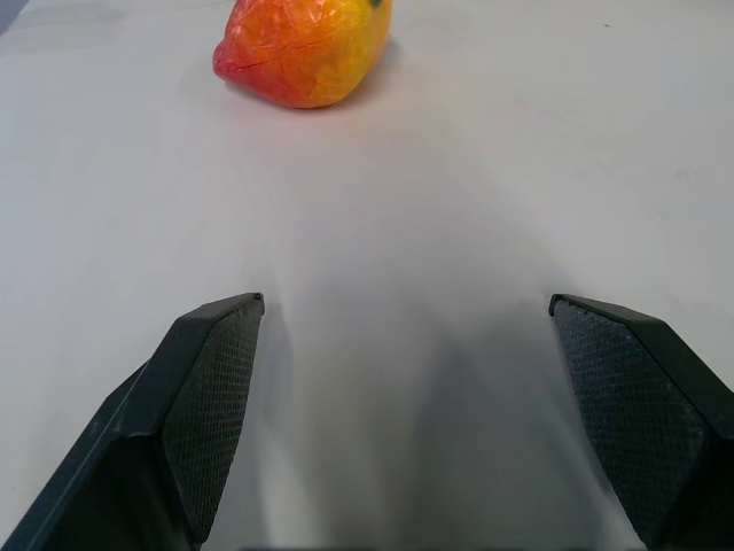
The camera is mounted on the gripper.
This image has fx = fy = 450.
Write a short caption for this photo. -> A gripper with open black jaws over a pale surface, with a red and yellow object ahead.
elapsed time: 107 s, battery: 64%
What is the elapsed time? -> 107 s
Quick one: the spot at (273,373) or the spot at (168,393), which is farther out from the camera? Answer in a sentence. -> Measured from the camera, the farther of the spot at (168,393) and the spot at (273,373) is the spot at (273,373).
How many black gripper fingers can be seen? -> Two
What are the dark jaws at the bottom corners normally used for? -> Gripping and picking up objects
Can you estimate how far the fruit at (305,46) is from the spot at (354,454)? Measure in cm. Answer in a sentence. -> From the spot at (354,454) to the fruit at (305,46) it is 12.7cm.
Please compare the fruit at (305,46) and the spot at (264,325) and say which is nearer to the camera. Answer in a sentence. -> In the depth comparison of the fruit at (305,46) and the spot at (264,325), the closer one is the spot at (264,325).
